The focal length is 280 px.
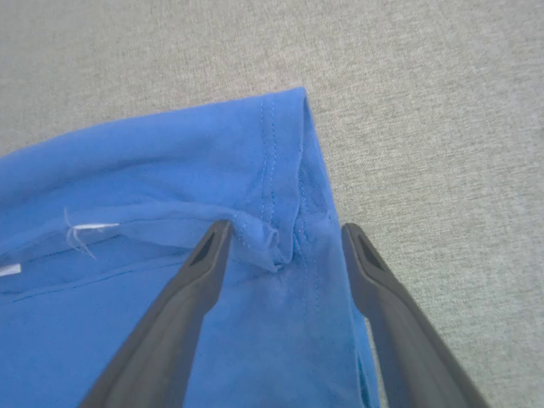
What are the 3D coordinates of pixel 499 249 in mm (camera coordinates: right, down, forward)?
(93, 19, 111)

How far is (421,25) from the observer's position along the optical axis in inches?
5.14

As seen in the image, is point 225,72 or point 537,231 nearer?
point 537,231

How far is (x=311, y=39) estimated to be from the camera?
139 mm

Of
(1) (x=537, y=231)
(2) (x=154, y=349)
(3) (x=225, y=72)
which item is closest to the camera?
(2) (x=154, y=349)

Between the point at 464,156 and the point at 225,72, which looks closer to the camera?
the point at 464,156

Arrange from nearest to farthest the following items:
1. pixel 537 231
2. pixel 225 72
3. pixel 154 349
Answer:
1. pixel 154 349
2. pixel 537 231
3. pixel 225 72

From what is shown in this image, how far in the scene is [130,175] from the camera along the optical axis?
139 millimetres

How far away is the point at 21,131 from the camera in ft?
0.535

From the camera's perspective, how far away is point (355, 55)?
13.4 cm

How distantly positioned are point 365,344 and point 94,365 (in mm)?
126

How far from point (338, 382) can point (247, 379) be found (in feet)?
0.129

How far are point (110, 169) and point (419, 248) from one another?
5.85 inches

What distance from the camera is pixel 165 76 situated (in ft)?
0.492

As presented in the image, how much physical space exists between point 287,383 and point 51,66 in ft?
0.735

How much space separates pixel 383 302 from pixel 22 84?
0.772 feet

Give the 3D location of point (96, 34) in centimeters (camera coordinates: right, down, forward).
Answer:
(-10.8, -10.4, 16.6)

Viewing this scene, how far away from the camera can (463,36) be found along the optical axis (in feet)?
0.414

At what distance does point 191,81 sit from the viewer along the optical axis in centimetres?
14.6

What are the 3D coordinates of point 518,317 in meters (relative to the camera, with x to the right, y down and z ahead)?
(0.098, 0.045, 0.107)

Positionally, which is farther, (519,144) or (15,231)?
(15,231)

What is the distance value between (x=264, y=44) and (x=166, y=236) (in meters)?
0.108

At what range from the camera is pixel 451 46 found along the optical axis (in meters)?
0.126
